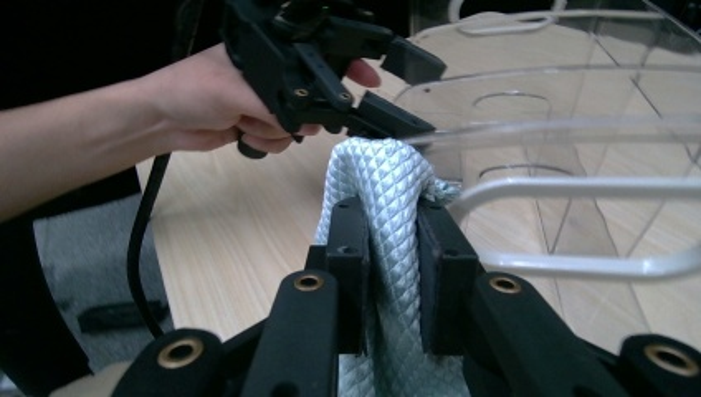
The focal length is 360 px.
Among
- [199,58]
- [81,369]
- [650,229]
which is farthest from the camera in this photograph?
[81,369]

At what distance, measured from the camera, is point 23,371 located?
35.1cm

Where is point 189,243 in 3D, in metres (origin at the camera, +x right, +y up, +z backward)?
(-0.129, -0.037, -0.288)

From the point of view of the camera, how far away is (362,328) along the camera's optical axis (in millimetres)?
77

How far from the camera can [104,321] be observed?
3.186 feet

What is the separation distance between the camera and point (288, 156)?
1.190 feet

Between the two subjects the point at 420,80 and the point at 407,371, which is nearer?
the point at 407,371

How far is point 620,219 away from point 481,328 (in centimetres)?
25.5

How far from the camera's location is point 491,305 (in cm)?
6.1

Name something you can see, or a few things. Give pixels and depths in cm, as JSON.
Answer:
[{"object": "cloth", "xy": [384, 181], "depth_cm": 9.1}]

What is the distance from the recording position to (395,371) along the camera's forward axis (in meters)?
0.082

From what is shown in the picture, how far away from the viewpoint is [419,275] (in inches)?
3.35

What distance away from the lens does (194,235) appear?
0.295 metres

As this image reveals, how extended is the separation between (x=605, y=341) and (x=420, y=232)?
0.176m

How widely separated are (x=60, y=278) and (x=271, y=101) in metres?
1.367

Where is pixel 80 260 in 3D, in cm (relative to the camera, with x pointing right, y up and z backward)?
(-91.8, -21.2, -121.3)

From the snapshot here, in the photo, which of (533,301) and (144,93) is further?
(144,93)

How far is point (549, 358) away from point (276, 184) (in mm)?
300
